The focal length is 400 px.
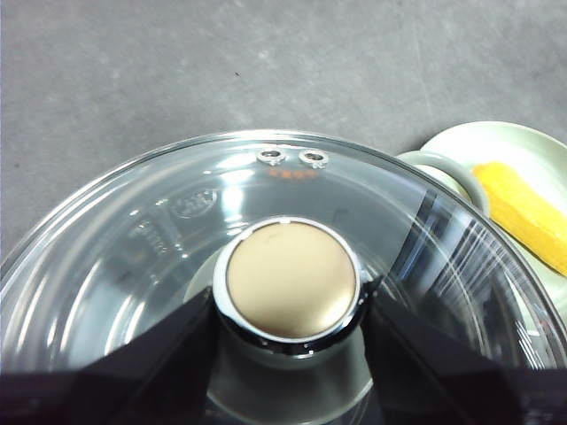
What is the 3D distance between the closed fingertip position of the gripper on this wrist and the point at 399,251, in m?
0.104

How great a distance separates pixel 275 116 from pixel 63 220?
26.0 cm

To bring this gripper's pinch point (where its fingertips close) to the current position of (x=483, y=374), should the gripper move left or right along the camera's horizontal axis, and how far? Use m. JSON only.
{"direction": "right", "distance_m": 0.030}

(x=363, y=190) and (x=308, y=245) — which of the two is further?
(x=363, y=190)

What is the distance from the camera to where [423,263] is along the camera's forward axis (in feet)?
0.698

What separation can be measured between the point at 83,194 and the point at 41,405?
0.177 metres

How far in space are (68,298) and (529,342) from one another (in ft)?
0.698

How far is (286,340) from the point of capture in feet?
0.325

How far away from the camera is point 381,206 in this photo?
0.221m

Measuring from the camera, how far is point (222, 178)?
0.727 ft

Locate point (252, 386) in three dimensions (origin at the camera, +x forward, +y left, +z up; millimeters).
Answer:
(113, 11, -48)

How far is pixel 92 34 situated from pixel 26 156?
168 millimetres

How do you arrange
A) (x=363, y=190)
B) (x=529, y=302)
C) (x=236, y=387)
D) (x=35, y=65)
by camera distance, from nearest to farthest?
(x=236, y=387), (x=529, y=302), (x=363, y=190), (x=35, y=65)

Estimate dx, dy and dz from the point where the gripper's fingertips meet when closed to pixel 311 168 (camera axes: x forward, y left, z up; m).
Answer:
(0.092, -0.012, 0.052)

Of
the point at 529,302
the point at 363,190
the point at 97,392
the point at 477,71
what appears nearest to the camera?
the point at 97,392

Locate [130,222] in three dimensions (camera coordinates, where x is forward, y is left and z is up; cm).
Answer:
(21.1, 8.3, -0.5)

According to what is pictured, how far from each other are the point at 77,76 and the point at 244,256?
40.9 centimetres

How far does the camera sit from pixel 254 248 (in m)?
0.114

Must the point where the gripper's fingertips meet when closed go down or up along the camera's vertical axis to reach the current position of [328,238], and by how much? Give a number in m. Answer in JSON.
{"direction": "up", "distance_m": 0.019}

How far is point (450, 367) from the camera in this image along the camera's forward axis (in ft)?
0.258

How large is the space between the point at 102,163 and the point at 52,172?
0.044m

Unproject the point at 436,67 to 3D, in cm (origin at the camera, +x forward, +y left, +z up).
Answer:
(46.7, -16.9, 16.8)

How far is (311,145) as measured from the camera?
9.02 inches

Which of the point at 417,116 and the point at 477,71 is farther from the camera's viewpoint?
the point at 477,71

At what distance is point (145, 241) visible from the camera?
21.4cm

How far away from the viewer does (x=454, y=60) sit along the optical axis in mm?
475
